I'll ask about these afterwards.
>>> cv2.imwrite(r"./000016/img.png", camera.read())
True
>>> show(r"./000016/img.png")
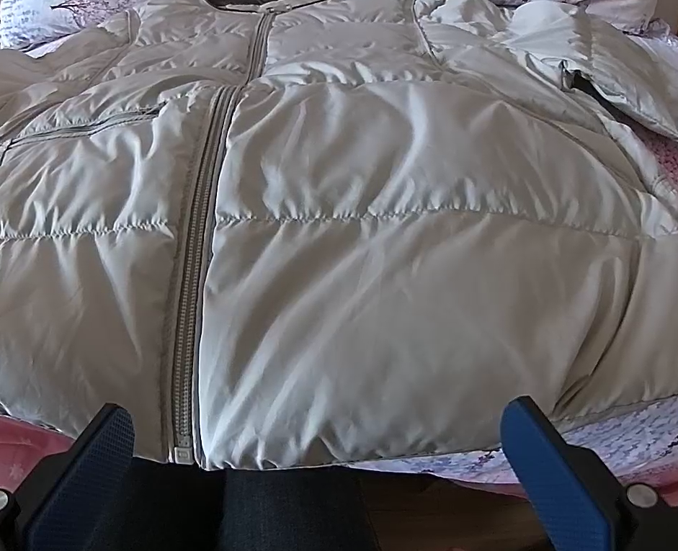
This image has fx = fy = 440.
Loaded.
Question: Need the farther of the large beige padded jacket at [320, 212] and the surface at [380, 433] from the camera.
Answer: The large beige padded jacket at [320, 212] is the more distant one.

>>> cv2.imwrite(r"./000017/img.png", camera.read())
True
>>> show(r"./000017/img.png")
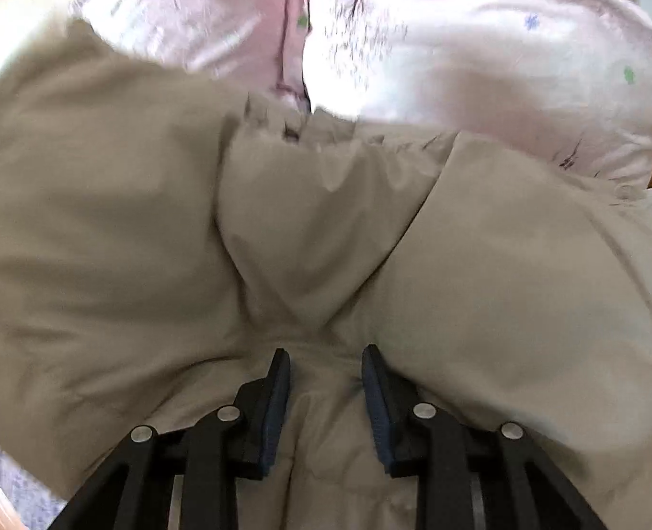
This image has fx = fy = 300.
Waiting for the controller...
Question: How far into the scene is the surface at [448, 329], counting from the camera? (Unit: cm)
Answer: I'd say 8.5 centimetres.

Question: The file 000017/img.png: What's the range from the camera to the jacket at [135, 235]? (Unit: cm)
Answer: Around 8.6 centimetres.

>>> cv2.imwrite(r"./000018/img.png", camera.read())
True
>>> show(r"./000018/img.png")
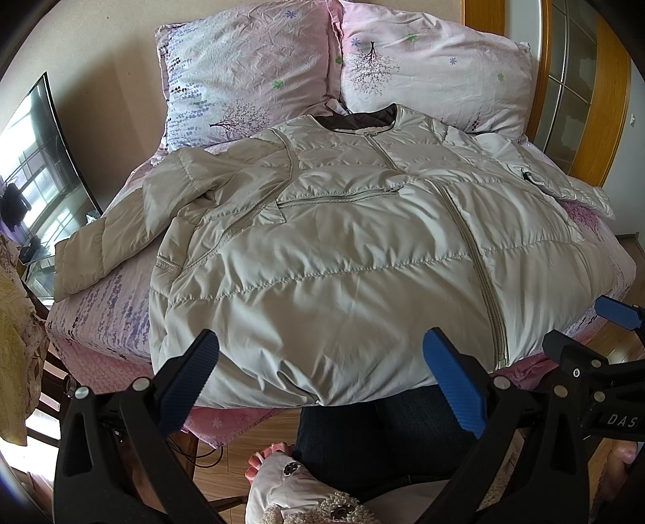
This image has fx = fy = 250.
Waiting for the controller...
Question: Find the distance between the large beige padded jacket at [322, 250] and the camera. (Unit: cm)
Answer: The large beige padded jacket at [322, 250] sits about 19.3 centimetres away.

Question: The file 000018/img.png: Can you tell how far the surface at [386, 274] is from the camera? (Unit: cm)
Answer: I'd say 17.8 centimetres.

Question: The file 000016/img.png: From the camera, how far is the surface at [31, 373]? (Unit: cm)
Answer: Close to 13.4 centimetres.

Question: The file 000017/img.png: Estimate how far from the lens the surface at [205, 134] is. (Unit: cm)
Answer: About 10.3 centimetres from the camera.

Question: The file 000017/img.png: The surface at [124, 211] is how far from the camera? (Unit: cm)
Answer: Somewhere near 8.4 centimetres.

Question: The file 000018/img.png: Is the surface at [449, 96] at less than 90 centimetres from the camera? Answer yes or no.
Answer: Yes

